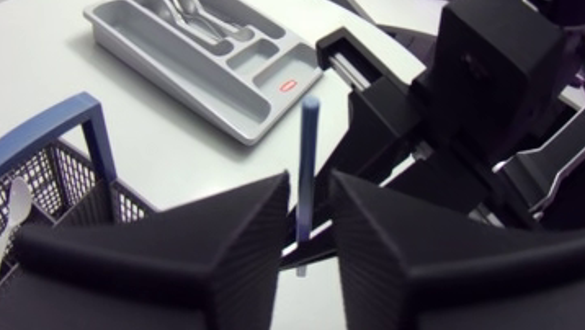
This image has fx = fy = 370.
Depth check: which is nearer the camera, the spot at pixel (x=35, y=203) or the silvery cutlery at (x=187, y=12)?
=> The spot at pixel (x=35, y=203).
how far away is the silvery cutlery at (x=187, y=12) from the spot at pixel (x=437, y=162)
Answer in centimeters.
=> 63.5 cm.
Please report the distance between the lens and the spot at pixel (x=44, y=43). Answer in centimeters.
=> 49.5 cm.
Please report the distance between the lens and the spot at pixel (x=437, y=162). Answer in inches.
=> 5.8 in.
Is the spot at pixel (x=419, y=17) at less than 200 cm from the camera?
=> Yes.
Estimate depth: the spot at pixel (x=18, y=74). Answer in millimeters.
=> 438 mm.
